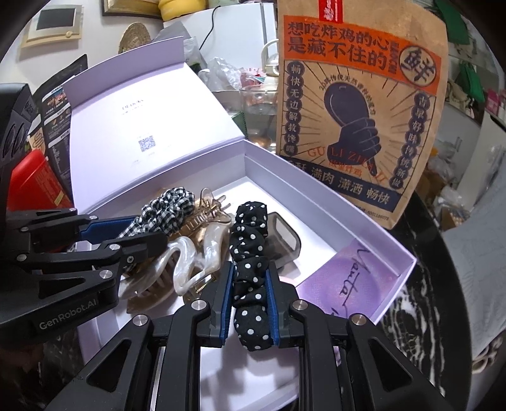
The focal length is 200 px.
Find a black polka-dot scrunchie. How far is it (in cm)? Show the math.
Location: (248, 234)
Edge pixels: (233, 277), (264, 275)
Size in pixels = √((264 − 233)² + (277 − 275)²) = 31 px
Real size ≈ 1.8 cm
Distance from the camera = focal length × real size ÷ size in pixels = 200 × 1.8 ÷ 31 = 11.6 cm
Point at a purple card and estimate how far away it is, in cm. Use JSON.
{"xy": [354, 281], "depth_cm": 11.6}
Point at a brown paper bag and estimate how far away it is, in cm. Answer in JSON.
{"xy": [364, 67], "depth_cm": 9.9}
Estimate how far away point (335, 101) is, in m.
0.13
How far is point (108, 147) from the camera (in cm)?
18.1
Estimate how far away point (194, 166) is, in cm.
20.7
